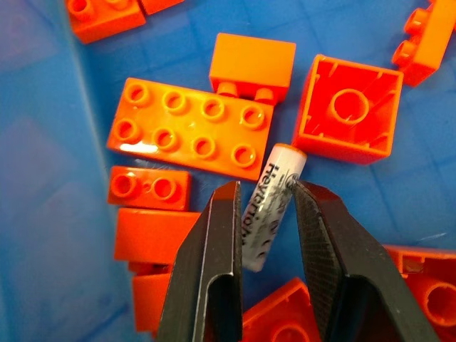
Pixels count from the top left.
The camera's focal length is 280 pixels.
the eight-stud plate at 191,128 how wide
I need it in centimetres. roughly 3.1 centimetres
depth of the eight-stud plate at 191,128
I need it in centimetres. roughly 11.1 centimetres
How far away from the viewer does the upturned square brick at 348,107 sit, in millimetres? roughly 108 millimetres
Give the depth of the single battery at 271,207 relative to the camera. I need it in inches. roughly 4.1 inches
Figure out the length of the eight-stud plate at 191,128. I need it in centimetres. roughly 6.1 centimetres
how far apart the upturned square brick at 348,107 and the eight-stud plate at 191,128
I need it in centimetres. roughly 6.1 centimetres
